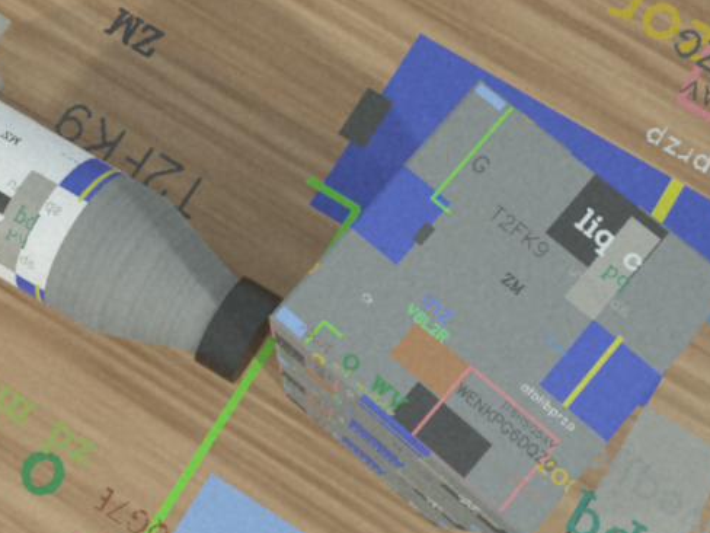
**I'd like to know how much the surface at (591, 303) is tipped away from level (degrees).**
0°

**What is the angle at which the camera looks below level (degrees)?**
78°

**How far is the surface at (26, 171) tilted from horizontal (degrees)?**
15°

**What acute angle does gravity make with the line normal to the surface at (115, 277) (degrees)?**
27°

